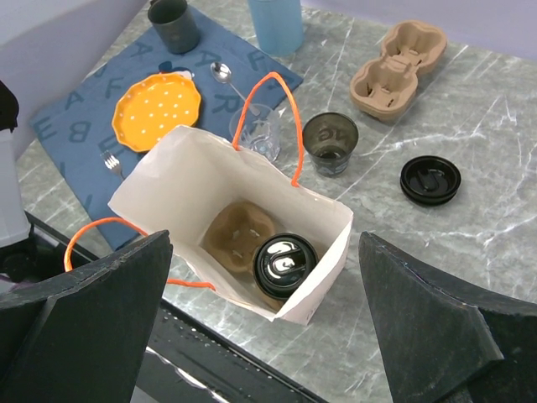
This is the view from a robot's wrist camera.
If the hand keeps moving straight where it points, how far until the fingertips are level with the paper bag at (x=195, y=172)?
approx. 20.6 cm
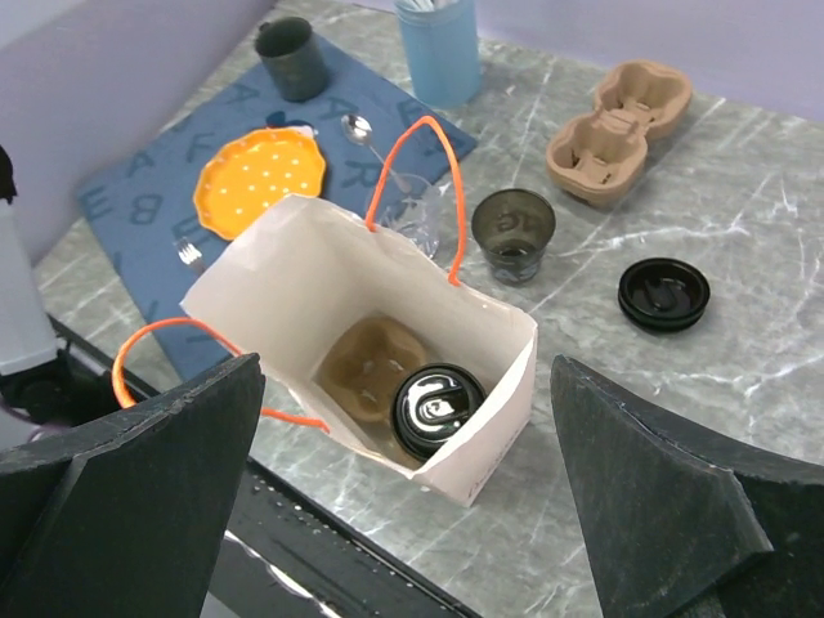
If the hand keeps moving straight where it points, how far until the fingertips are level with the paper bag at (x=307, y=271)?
approx. 21.5 cm
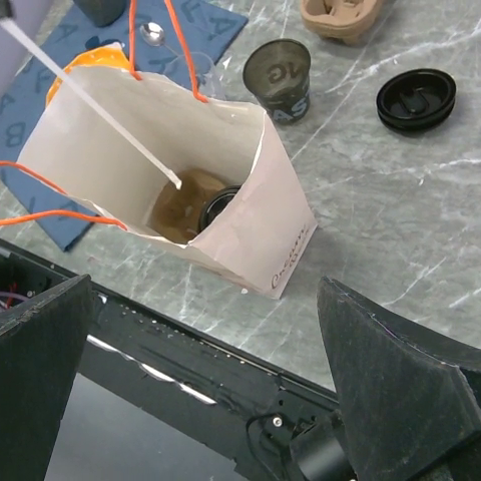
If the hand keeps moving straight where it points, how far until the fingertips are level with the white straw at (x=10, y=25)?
approx. 23.3 cm
